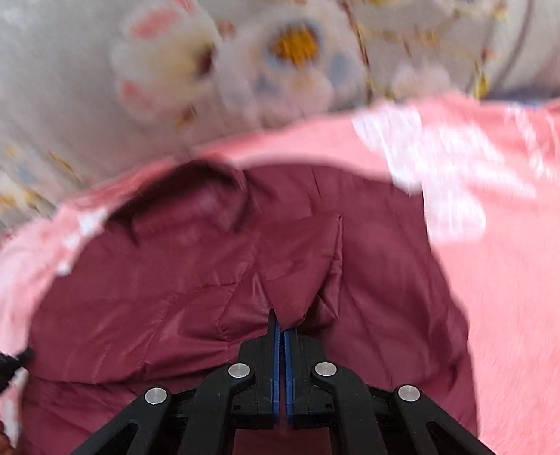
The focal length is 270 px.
Prompt: what depth is the jacket at column 194, row 272 at
Response: Its depth is about 23.2 cm.

Prompt: I wonder if the spot at column 103, row 62 is further away from the camera than the spot at column 297, row 448. (yes/no)
Response: yes

Prompt: Distance, the spot at column 382, row 330 to the jacket at column 194, row 272?
Response: ~16.7 cm

